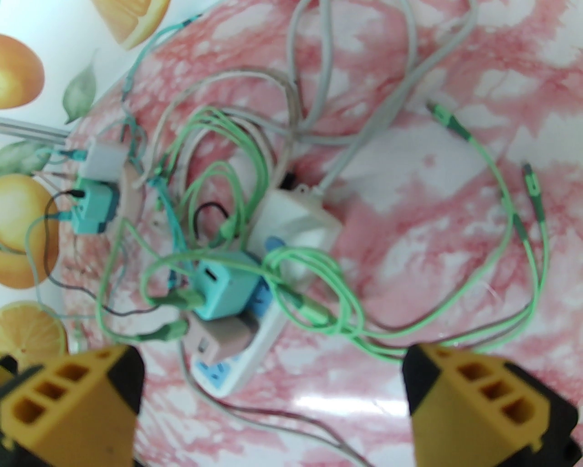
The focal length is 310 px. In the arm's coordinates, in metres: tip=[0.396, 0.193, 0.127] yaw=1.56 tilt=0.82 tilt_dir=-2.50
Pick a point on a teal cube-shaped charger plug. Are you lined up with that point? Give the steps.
Teal cube-shaped charger plug: pixel (226, 285)
Where the gripper would land if lowered straight down: (377, 313)
Gap right in the picture ≈ -0.069 m
Gap up in the picture ≈ 0.023 m
Picture right, in the arm's axes = (cos(yaw), sin(yaw)) = (cos(1.56), sin(1.56)) = (0.011, 1.000)
Picture up, in the arm's axes = (-sin(yaw), cos(yaw)) = (-1.000, 0.011)
Move = gap right * picture right + gap up * picture up = -0.069 * (0.011, 1.000) + 0.023 * (-1.000, 0.011) = (-0.024, -0.069) m
Target = tip + move = (0.396, 0.193) + (-0.024, -0.069) = (0.372, 0.124) m
Length of the move = sqrt((-0.024)^2 + (-0.069)^2) = 0.073 m
Lined up (within 0.02 m)? 0.073 >= 0.02, so no
